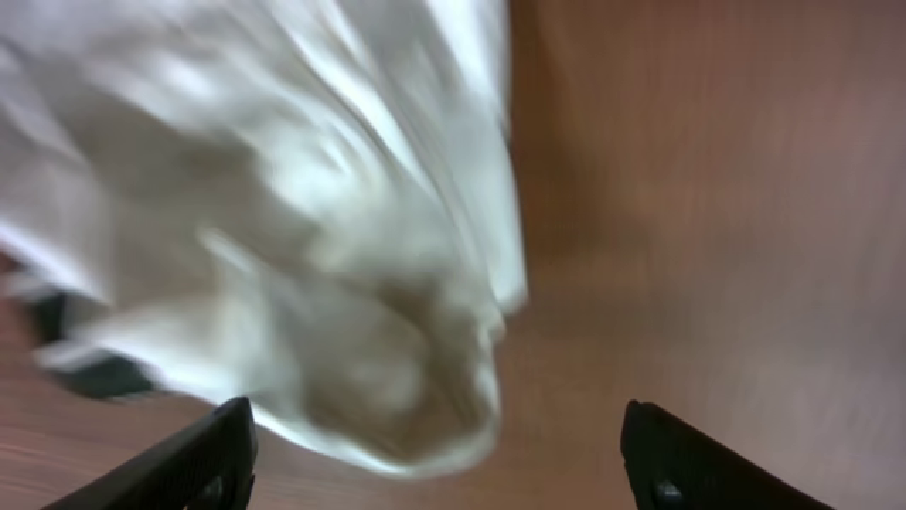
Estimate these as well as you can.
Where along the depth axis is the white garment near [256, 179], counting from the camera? about 210 millimetres
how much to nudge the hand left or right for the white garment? left: 89 millimetres
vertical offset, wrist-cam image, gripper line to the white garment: up: 15 millimetres
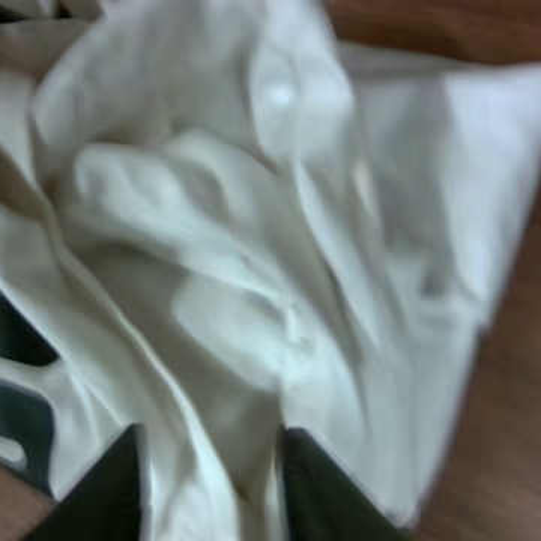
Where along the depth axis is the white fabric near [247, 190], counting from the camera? about 139 millimetres
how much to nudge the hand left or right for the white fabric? right: 6 millimetres
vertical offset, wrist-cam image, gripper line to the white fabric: up: 34 millimetres
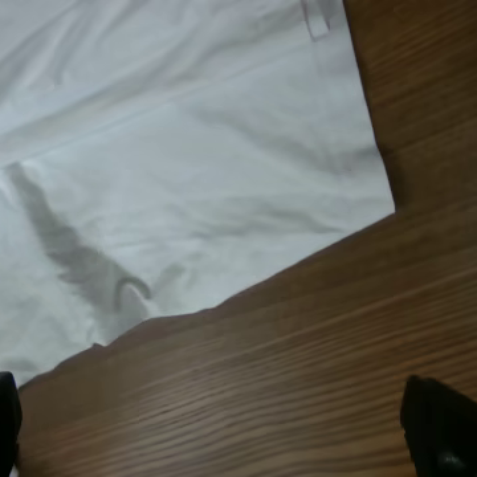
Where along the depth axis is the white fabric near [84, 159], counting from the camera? about 302 millimetres
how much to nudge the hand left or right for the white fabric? left: 97 millimetres
